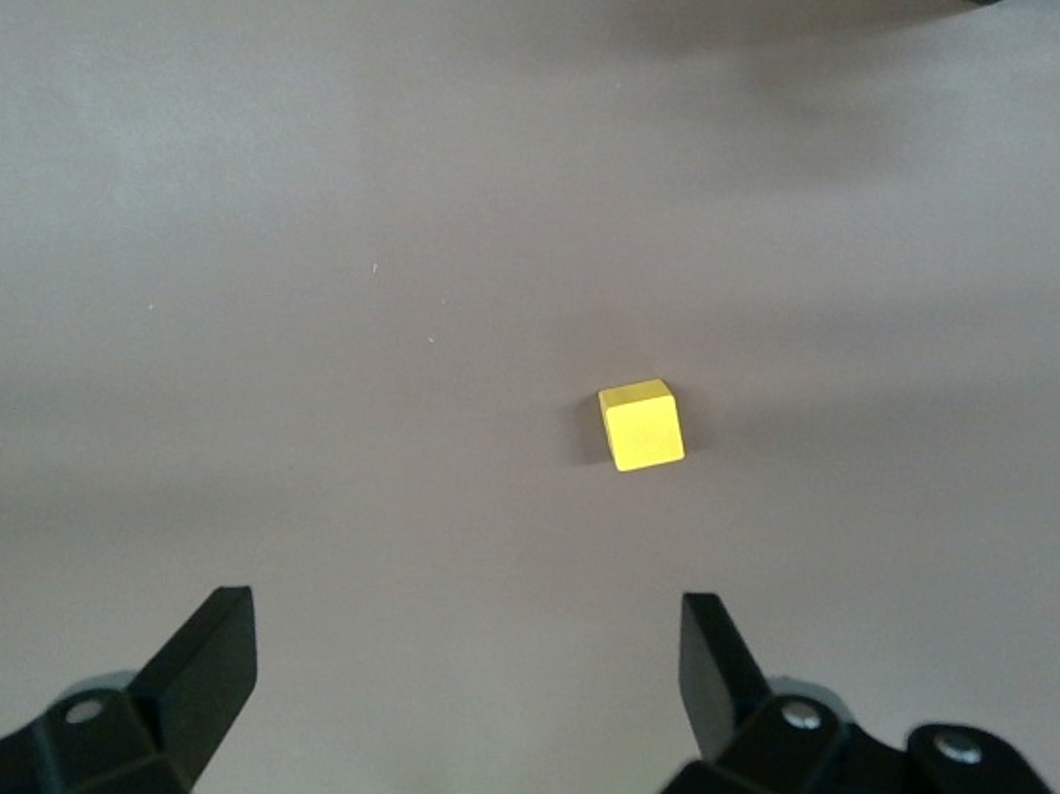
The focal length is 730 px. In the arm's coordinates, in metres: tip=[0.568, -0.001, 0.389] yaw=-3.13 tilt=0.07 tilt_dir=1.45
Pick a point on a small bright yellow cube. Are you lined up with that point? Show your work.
Small bright yellow cube: at (636, 410)
Where the gripper would land: (507, 330)
Error right in the image ≈ 0.092 m
Error up in the image ≈ -0.052 m
Image right, in the arm's axes = (cos(yaw), sin(yaw)) = (cos(-3.13), sin(-3.13)) = (-1.000, -0.012)
Image up, in the arm's axes = (-sin(yaw), cos(yaw)) = (0.012, -1.000)
Move = error right × image right + error up × image up = 0.092 × (-1.000, -0.012) + (-0.052) × (0.012, -1.000) = (-0.093, 0.051) m
Target = tip + move = (0.568, -0.001) + (-0.093, 0.051) = (0.475, 0.050) m
Distance to move = √((-0.093)² + 0.051²) = 0.106 m
Lined up (within 0.02 m)? 0.106 ≥ 0.02, so no
